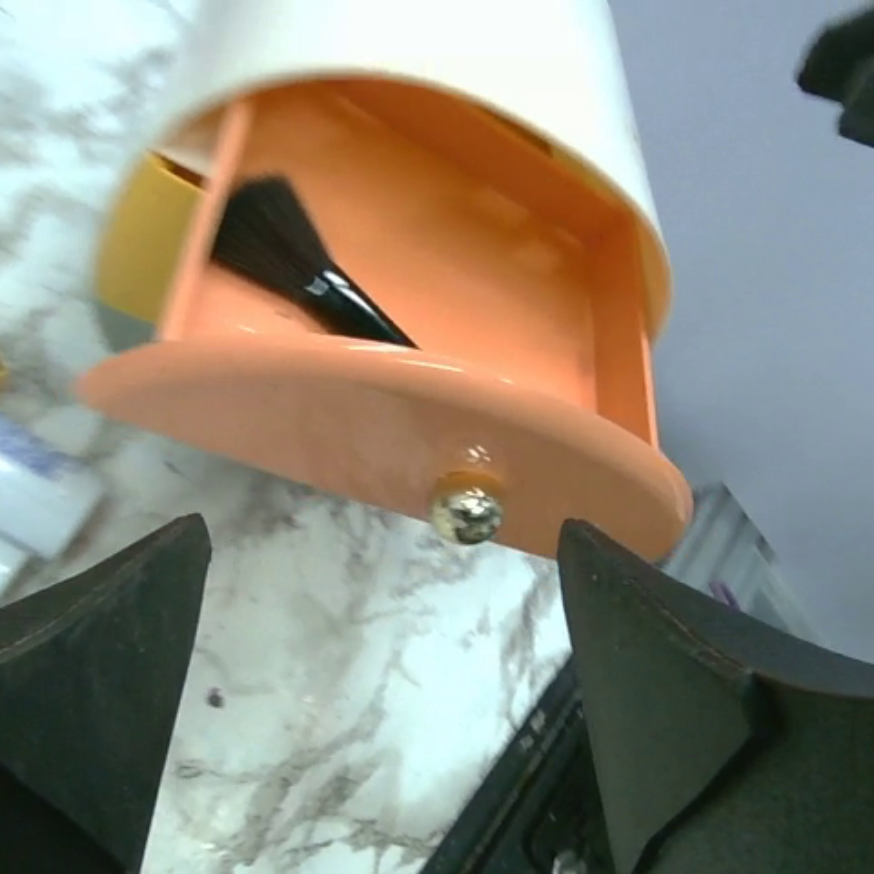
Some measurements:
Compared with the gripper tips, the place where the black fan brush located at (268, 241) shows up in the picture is higher.
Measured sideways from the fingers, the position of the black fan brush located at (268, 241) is 0.039 meters to the left.
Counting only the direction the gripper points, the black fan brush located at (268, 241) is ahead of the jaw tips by 0.112 meters.
